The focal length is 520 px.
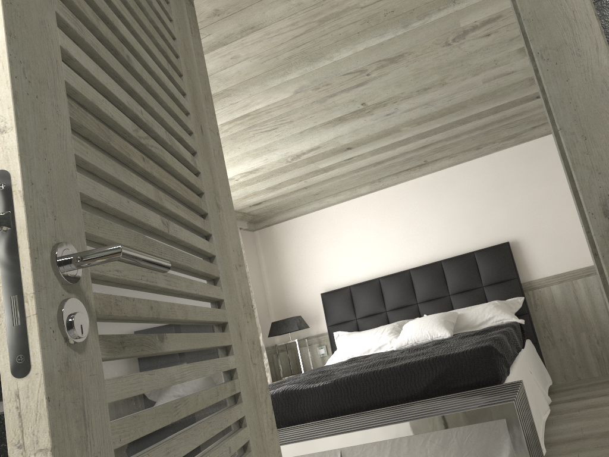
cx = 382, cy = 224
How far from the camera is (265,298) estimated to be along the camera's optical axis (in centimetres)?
689

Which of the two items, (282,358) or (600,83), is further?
(282,358)

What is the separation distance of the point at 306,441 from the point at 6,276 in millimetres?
2348

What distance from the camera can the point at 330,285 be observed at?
663 cm

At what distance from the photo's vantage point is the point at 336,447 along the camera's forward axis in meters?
2.68

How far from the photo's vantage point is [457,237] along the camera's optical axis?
618 centimetres

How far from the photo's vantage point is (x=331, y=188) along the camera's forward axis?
631cm

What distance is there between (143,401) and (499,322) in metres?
4.61

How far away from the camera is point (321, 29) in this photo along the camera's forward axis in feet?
10.0

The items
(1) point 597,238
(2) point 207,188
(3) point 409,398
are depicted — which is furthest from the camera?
(3) point 409,398

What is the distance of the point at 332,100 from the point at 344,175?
195 cm

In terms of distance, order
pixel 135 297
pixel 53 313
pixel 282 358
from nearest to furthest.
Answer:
pixel 53 313 < pixel 135 297 < pixel 282 358

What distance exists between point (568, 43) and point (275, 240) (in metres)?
6.09

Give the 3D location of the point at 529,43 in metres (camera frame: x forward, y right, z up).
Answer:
(1.30, 0.37, 0.46)

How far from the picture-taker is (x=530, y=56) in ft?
4.27

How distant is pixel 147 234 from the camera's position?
1.11m

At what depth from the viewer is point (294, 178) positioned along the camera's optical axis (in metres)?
5.60

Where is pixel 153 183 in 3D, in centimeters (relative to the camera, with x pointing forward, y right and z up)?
(122, -54, 10)

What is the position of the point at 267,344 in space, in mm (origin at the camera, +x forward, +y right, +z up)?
(6623, -1461, -1531)

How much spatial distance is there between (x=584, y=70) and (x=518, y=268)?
493cm

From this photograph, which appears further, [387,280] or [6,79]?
[387,280]

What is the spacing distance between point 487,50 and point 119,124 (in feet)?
10.7

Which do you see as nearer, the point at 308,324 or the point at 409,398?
the point at 409,398
